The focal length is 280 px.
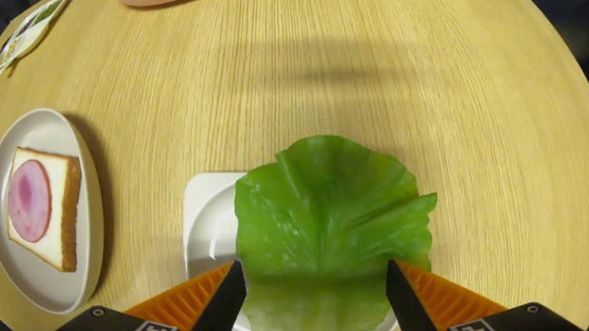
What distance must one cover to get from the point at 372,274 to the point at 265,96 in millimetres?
161

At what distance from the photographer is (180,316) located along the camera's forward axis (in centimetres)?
8.8

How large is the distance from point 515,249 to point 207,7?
0.398 metres

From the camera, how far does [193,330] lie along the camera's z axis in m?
0.080

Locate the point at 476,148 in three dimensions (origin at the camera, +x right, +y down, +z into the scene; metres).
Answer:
(0.146, -0.014, 0.189)

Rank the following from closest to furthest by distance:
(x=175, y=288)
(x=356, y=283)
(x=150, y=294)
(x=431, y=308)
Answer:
(x=431, y=308) < (x=175, y=288) < (x=356, y=283) < (x=150, y=294)

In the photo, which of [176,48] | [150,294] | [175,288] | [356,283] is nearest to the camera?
[175,288]

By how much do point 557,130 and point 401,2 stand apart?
235 millimetres

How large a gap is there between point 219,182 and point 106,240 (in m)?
0.115

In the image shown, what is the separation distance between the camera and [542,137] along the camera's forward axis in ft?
0.621

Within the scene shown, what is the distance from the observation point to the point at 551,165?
18.1cm

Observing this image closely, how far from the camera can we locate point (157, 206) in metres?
0.185

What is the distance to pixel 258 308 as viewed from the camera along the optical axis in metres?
0.135

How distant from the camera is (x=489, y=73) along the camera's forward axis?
0.211 m

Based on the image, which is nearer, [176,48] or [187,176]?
[187,176]

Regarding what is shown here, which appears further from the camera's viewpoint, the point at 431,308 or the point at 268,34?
the point at 268,34

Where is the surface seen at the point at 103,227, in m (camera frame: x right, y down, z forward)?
(-0.154, 0.057, 0.180)

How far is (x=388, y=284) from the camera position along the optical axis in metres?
0.133

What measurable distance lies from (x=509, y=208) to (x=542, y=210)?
0.045 m

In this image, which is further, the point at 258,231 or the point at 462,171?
the point at 462,171

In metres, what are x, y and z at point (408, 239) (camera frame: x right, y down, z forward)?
(0.061, 0.047, 0.137)

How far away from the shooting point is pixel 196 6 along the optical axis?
9.79 inches

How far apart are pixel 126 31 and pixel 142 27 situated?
0.022 m
